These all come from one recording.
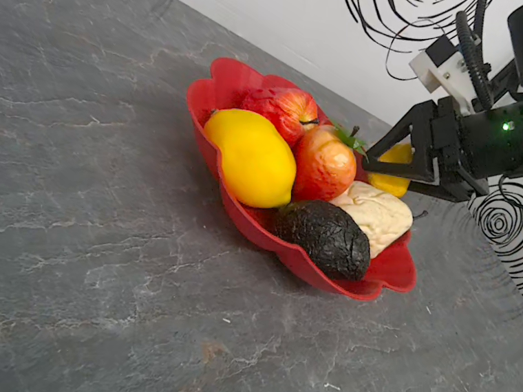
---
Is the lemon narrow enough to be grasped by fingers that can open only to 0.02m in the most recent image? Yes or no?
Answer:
No.
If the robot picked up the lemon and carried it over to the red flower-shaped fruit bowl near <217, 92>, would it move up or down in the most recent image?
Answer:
up
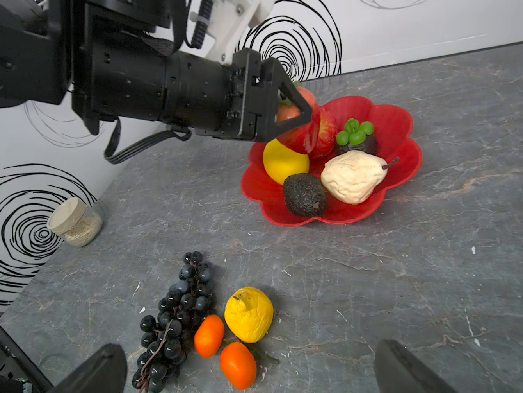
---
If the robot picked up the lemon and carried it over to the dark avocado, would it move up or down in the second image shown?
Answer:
up
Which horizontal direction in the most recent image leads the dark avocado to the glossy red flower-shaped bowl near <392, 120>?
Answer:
right
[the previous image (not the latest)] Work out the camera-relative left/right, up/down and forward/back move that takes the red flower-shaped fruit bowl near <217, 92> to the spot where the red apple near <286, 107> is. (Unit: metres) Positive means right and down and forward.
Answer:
[+0.059, +0.011, +0.005]
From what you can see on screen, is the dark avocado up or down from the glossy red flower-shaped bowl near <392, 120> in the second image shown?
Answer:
down
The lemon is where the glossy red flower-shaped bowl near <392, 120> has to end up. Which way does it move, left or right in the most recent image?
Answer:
left
